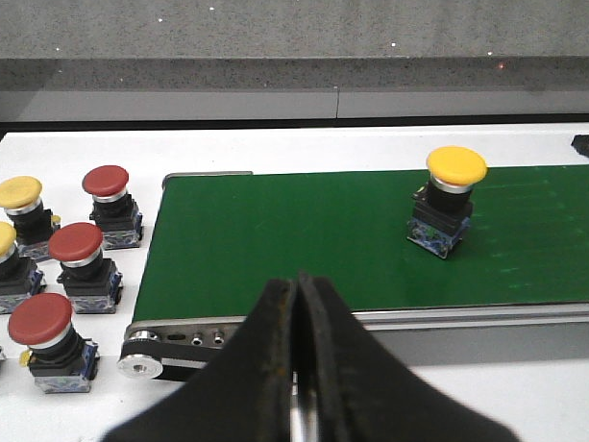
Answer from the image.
Question: Find the distance between pixel (256, 7) and the camera. In centimeters, please. Number only.
Answer: 64.1

Question: How far does the camera sit from pixel (481, 252)? In centimeters, please. Number only.
Answer: 35.1

Question: Compute the depth of pixel (326, 284) in camera coordinates. In centimeters, please. Number only.
Answer: 11.1

